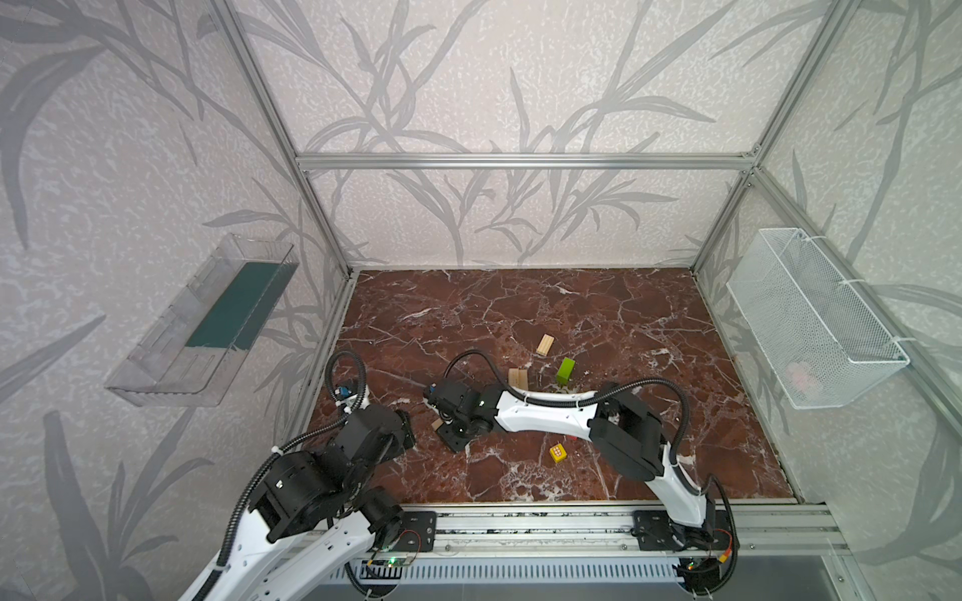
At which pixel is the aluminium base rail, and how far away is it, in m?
(586, 529), 0.768 m
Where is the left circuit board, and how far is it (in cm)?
(392, 562), 72.2 cm
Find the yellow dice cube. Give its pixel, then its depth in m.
(557, 452), 0.841 m
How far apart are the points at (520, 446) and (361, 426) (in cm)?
48.6
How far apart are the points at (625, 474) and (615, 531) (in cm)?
31.7
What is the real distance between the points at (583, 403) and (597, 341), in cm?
54.4
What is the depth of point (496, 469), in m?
0.837
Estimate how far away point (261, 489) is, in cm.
43.4
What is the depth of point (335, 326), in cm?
112.3
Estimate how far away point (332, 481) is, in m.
0.442
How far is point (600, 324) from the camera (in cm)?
109.8
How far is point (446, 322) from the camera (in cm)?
109.9
